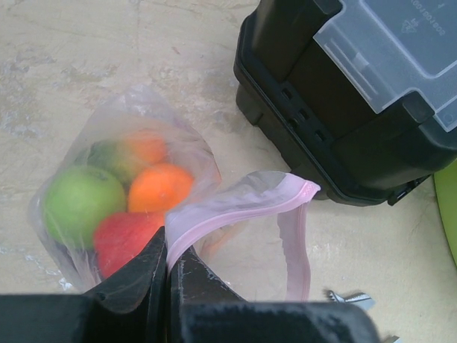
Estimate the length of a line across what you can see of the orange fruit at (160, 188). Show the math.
Actual size ≈ 5.7 cm
Opposite edges: (130, 187), (190, 189)
Apparent size = sqrt((190 - 130)^2 + (189 - 187)^2) = 60 px
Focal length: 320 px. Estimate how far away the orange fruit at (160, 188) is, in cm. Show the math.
Depth = focal length * actual size / apparent size = 320 * 5.7 / 60 = 30.4 cm
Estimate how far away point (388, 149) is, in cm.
22.7
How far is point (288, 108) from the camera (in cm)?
29.3
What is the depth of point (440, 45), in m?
0.214
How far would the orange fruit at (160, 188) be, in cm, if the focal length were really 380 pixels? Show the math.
Depth = focal length * actual size / apparent size = 380 * 5.7 / 60 = 36.1 cm
